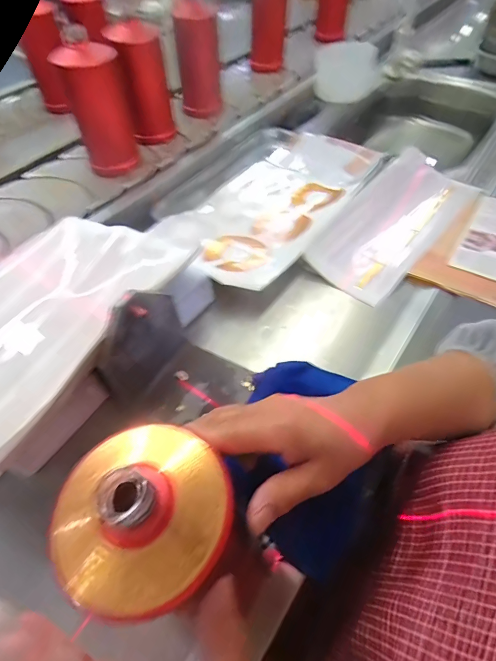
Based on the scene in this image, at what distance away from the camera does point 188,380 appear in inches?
15.85

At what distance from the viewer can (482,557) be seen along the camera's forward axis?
204 millimetres

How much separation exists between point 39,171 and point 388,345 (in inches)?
24.95

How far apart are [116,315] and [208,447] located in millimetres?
168

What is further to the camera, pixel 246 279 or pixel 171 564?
pixel 246 279

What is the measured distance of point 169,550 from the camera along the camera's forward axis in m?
0.170

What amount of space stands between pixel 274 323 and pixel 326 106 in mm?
607

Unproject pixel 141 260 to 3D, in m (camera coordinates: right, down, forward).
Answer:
(-0.129, -0.085, 0.450)

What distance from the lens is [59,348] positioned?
0.371m

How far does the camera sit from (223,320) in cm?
46.3

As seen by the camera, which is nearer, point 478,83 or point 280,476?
point 280,476

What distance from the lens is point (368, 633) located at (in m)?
0.251

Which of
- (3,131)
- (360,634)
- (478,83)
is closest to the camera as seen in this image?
(360,634)

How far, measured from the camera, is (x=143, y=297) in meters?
0.337

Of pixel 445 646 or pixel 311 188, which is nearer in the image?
pixel 445 646

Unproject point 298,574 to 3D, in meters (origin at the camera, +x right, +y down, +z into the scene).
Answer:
(0.040, 0.194, 0.295)

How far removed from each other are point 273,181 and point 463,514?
56.2 centimetres

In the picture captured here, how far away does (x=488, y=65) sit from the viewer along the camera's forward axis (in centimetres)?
91.3

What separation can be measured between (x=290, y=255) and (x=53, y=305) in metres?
0.300

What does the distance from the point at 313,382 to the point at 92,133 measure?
0.521 m

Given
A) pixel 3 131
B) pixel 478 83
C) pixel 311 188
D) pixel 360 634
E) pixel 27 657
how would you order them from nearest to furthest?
pixel 27 657 → pixel 360 634 → pixel 311 188 → pixel 3 131 → pixel 478 83

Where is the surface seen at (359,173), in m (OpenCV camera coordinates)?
(0.191, -0.270, 0.636)

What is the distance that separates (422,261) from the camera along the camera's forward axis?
1.653 feet
